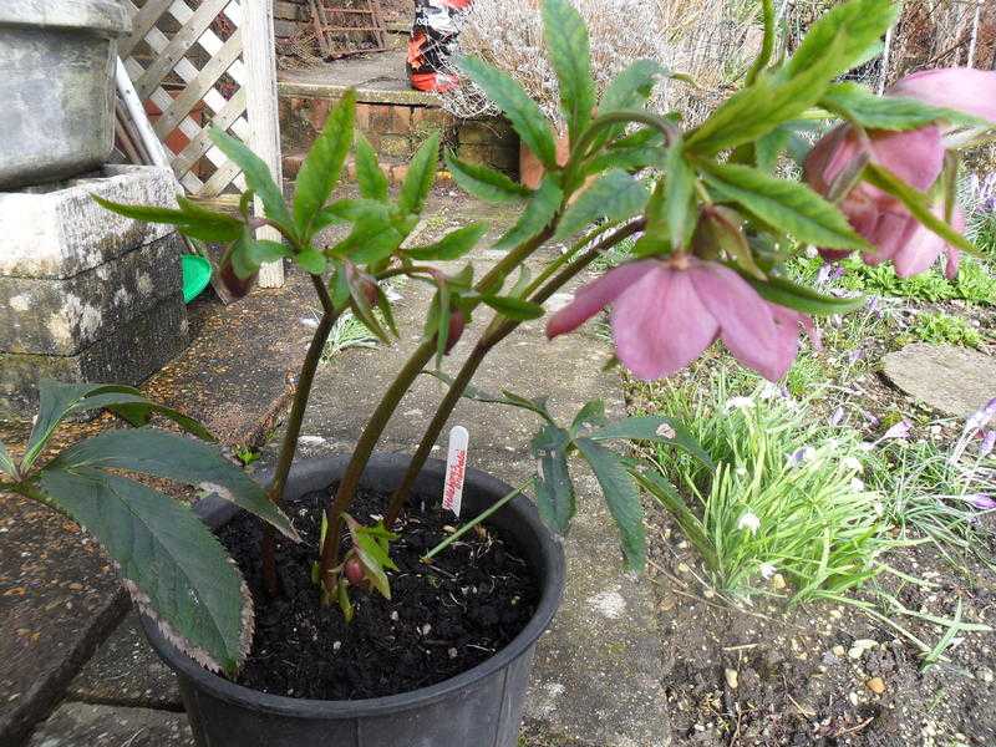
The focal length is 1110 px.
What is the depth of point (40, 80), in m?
0.950
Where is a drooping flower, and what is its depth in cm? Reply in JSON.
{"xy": [686, 318], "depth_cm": 42.0}
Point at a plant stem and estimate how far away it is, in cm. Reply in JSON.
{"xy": [392, 405], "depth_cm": 55.6}
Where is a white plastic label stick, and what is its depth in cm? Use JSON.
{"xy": [456, 468], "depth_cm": 70.2}
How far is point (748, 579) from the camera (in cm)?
93.2
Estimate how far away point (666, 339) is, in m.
0.423
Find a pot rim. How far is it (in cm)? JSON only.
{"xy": [406, 697], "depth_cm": 55.8}
